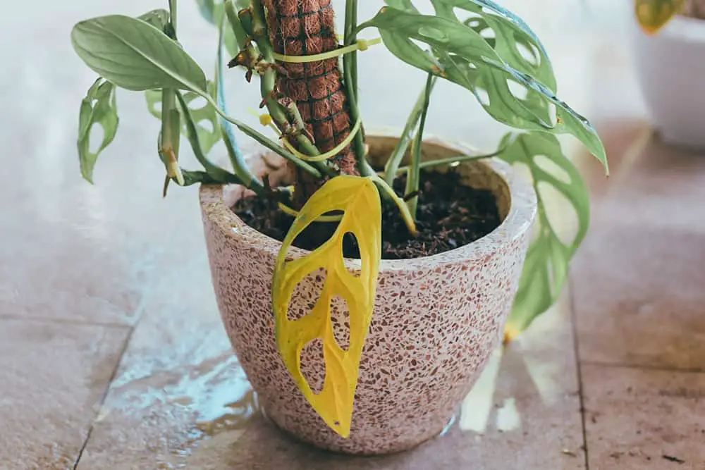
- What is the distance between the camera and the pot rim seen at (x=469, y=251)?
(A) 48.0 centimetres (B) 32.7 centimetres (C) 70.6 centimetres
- (C)
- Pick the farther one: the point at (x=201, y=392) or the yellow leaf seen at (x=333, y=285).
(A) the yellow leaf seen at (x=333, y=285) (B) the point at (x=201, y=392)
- (B)
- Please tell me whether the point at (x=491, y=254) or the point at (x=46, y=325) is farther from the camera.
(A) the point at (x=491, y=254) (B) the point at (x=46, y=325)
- (B)
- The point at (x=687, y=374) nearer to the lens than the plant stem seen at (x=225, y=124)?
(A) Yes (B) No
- (B)
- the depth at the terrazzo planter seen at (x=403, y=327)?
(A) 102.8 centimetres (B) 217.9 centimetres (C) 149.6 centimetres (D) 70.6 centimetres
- (D)
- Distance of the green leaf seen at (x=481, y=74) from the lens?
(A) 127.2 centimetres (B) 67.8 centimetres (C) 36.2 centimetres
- (B)
